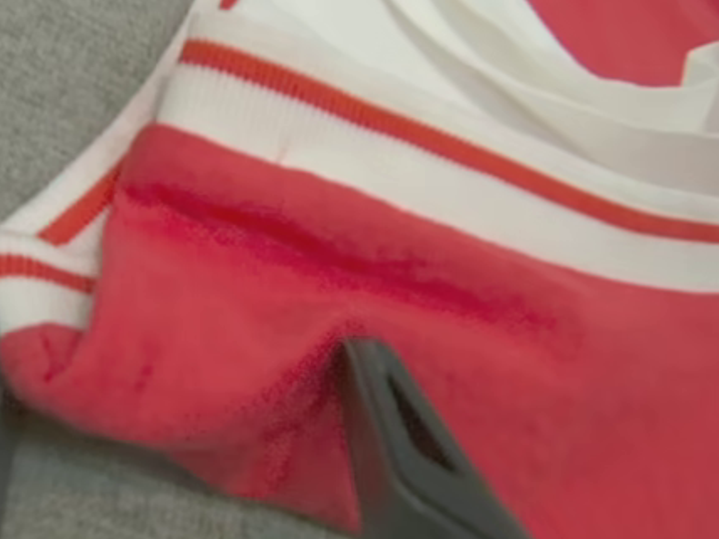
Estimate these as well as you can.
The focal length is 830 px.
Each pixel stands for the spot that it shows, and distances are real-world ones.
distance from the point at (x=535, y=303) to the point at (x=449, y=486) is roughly 5.4 cm
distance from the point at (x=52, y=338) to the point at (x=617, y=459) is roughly 9.5 cm
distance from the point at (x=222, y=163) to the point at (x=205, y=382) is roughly 3.1 cm
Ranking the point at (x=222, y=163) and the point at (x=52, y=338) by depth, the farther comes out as the point at (x=222, y=163).
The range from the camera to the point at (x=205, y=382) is 9.7 cm.
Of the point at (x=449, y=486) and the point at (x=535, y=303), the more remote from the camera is the point at (x=535, y=303).
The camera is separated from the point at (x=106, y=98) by 11.9 cm.
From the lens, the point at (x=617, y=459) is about 14.4 cm away.
